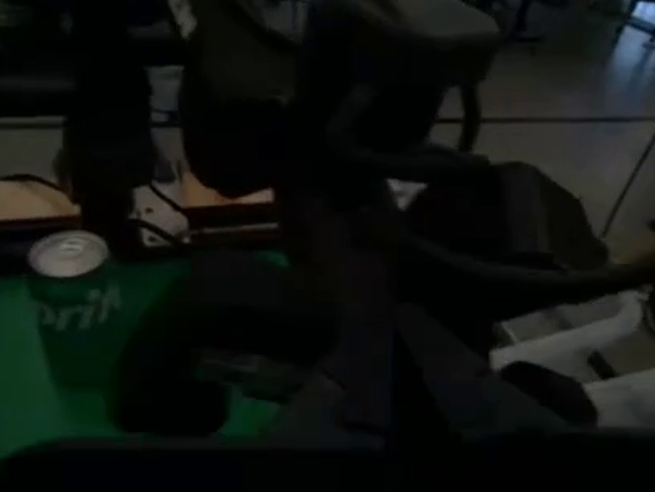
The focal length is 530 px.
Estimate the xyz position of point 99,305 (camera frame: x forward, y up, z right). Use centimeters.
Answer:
(40.0, -4.5, -17.4)

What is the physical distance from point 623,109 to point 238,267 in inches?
161.70

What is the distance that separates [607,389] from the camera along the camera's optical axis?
0.328m

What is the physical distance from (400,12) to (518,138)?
3.032 m

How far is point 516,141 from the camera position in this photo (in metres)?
2.929

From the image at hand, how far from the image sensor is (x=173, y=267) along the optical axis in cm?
57.6

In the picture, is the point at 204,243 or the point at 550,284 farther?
the point at 204,243

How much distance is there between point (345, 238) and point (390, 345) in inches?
4.13

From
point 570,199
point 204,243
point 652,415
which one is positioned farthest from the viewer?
point 204,243

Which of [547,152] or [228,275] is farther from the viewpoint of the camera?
[547,152]

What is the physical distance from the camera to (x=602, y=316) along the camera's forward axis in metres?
0.413

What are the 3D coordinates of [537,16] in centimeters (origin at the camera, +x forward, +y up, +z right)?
(493.5, 216.8, 198.8)

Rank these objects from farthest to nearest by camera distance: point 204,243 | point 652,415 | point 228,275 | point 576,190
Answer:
point 576,190, point 204,243, point 652,415, point 228,275

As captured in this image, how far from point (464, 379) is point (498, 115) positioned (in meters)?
3.361

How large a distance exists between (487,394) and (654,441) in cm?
3.2

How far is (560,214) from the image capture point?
171 mm

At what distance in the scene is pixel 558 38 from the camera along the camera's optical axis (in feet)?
15.684

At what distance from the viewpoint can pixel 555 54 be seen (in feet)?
14.344

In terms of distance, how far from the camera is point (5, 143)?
2.358 m

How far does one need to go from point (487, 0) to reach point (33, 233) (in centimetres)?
459.9

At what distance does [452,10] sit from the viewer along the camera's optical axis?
0.188 metres

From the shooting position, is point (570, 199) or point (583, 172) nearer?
point (570, 199)

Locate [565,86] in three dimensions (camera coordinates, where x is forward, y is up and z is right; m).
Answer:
(3.771, 1.148, 1.709)
